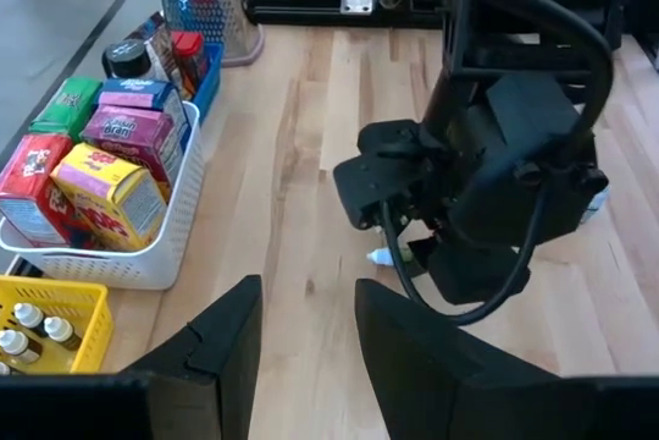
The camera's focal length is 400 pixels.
> Hit the white cap at (14, 341) sideways toward the farthest side edge of the frame. Which way is that, left or right? Return JSON.
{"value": "right"}
> To come at the small dark bottle at (29, 315) from its side facing away from the gripper, should you approach it from its left or right, in the camera's view? Return JSON.
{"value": "left"}
